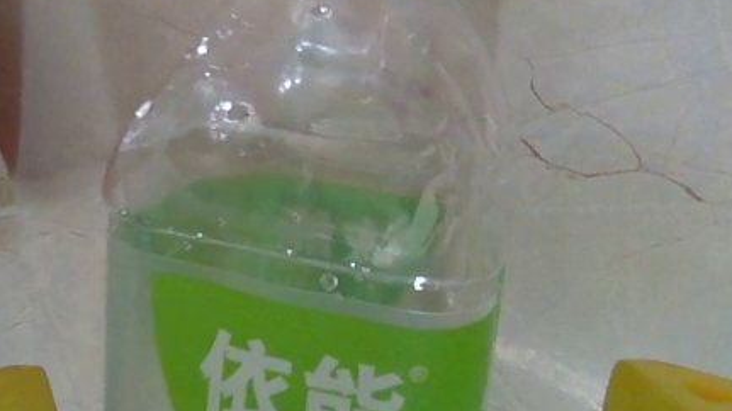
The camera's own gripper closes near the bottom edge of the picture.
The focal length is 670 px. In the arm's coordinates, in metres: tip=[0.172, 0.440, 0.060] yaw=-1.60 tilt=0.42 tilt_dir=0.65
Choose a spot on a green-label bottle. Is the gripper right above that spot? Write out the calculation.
Green-label bottle: pixel (316, 298)
Where the gripper would land: (327, 398)
Gap right in the image: about 0.002 m
Gap up in the image: about 0.019 m
Image right, in the arm's axes = (cos(yaw), sin(yaw)) = (cos(-1.60), sin(-1.60)) = (-0.029, -1.000)
Image up, in the arm's axes = (-sin(yaw), cos(yaw)) = (1.000, -0.029)
Move = gap right * image right + gap up * image up = 0.002 * (-0.029, -1.000) + 0.019 * (1.000, -0.029) = (0.019, -0.003) m
Target = tip + move = (0.172, 0.440) + (0.019, -0.003) = (0.191, 0.437) m
Distance to move = sqrt(0.019^2 + (-0.003)^2) = 0.019 m
Lined up (within 0.02 m)? 0.019 < 0.02, so yes
